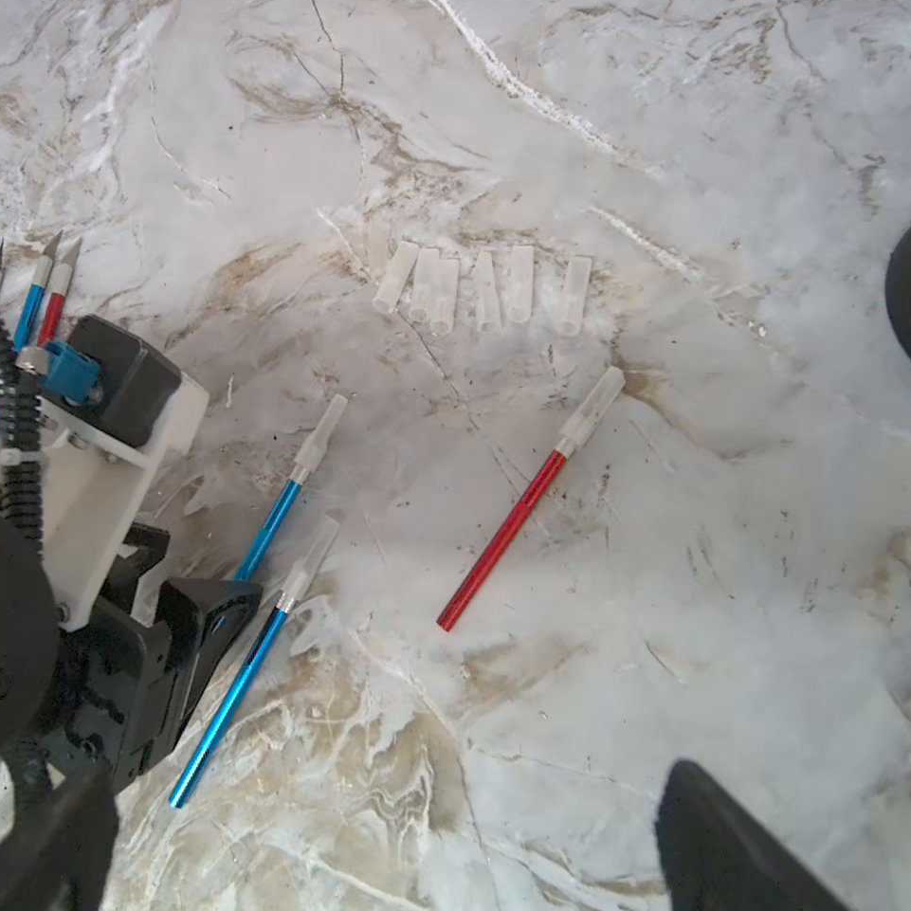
Input: How far is the capped red knife near x=517, y=522 from where the fingertips are? Report lengths in centimeters. No need to be exact. Leave out the unit.
Output: 21
